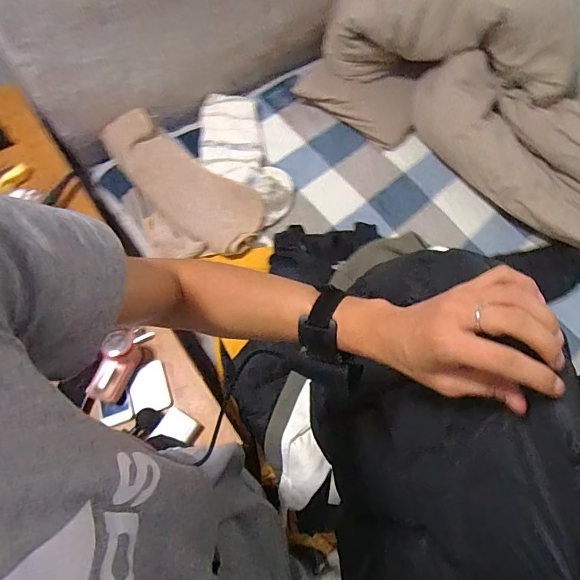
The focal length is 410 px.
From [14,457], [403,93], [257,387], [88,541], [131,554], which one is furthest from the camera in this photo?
[403,93]

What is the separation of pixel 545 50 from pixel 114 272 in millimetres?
1300

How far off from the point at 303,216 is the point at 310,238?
11.9 centimetres

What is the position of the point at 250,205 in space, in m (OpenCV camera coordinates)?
(-0.107, -0.244, 1.203)

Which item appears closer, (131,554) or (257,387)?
(131,554)

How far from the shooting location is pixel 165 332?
96.0cm

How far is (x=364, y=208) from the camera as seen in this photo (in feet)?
4.067

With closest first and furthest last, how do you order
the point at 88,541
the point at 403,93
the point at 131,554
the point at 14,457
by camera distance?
the point at 14,457 < the point at 88,541 < the point at 131,554 < the point at 403,93

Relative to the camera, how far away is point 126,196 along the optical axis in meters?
1.280

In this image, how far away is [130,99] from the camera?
53.04 inches

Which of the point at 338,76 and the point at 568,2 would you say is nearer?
the point at 568,2

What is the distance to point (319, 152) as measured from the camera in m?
1.388

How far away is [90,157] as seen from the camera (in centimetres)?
142.5

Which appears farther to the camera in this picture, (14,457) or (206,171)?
(206,171)

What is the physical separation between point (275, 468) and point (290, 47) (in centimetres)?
136.6

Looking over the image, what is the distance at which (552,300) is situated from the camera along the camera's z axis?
113.7 centimetres

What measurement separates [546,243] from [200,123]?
116.2 centimetres

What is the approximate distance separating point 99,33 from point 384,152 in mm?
875

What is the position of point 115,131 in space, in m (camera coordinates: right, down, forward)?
(-0.533, -0.495, 1.345)

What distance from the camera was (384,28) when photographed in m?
1.180

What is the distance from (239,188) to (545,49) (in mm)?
943

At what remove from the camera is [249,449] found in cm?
93.1

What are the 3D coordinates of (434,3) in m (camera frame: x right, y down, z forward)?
(0.408, -0.808, 1.107)
